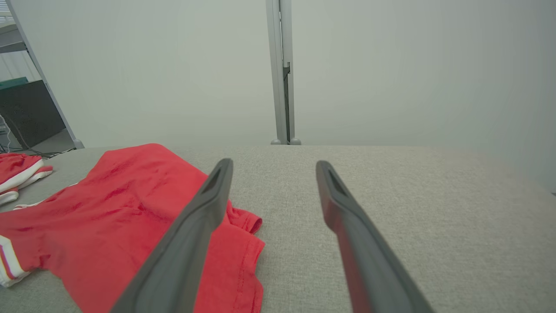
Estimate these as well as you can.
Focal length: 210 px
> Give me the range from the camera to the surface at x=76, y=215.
27.3 cm
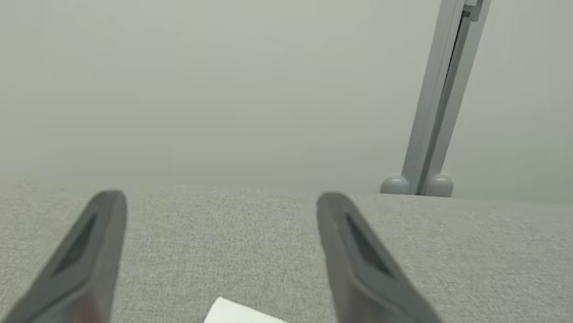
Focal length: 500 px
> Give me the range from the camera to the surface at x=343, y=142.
73.8 cm
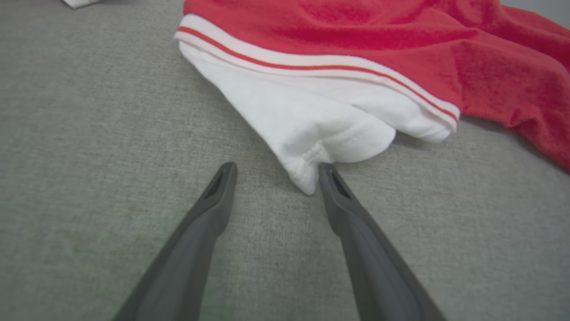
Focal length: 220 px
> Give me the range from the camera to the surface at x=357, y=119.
9.8 cm
